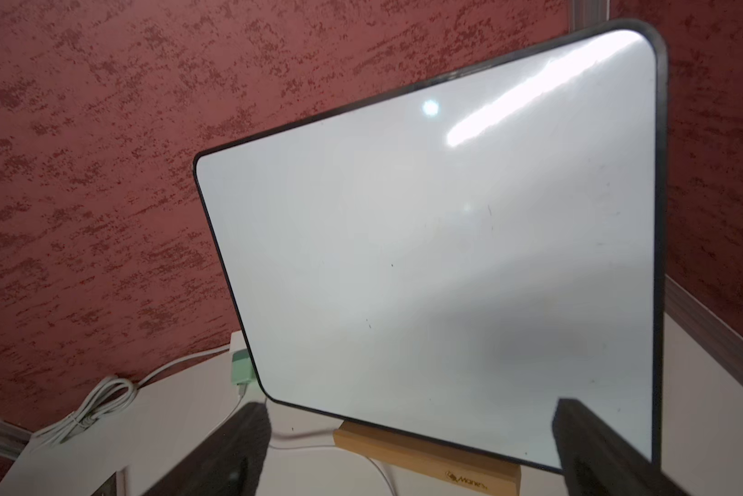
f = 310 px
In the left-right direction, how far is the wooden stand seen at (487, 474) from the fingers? About 67 millimetres right, I think.
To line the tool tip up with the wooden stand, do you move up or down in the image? In the picture, down.
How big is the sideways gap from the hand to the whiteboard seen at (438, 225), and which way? For the whiteboard: 22 millimetres right.
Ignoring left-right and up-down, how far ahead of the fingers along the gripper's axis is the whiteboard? That'd be 157 millimetres.
